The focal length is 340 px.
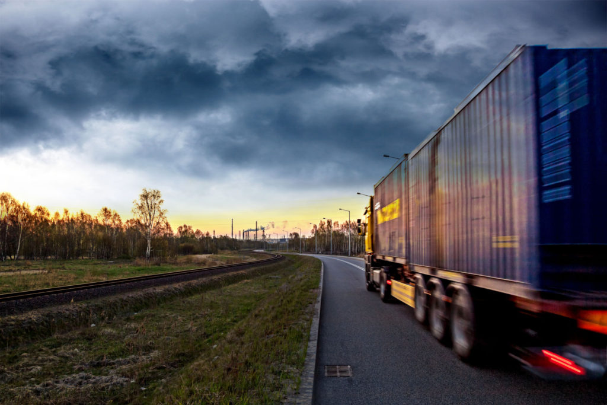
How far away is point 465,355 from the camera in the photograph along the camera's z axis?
17.0ft

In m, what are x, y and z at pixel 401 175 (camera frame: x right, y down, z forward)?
(2.76, -0.75, 9.64)

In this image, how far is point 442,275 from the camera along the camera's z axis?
6.23 m

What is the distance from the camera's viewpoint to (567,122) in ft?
12.0

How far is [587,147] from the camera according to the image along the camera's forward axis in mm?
3633

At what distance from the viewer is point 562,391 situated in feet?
13.6

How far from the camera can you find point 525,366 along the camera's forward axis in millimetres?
3979

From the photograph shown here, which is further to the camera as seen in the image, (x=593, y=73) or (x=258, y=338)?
(x=258, y=338)

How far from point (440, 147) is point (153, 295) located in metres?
13.8

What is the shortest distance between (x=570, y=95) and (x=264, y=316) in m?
8.69

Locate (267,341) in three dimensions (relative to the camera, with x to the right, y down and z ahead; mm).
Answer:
(-702, 2682, 6609)

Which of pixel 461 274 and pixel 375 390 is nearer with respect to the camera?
pixel 375 390

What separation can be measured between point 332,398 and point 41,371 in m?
6.59

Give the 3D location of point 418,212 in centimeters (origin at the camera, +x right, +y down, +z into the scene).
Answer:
(269, 23, 800)

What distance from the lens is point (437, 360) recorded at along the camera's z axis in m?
5.50

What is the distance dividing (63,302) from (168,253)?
142ft

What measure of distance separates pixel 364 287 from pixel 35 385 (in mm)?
12403

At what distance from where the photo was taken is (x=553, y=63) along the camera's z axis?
3.78 meters

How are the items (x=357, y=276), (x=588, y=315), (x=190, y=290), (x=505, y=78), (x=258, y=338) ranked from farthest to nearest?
1. (x=357, y=276)
2. (x=190, y=290)
3. (x=258, y=338)
4. (x=505, y=78)
5. (x=588, y=315)

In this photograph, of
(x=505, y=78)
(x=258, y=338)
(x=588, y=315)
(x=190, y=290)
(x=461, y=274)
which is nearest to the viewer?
(x=588, y=315)

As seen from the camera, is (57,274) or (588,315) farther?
(57,274)

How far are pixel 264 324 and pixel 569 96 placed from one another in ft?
24.9

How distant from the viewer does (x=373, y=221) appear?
13609mm
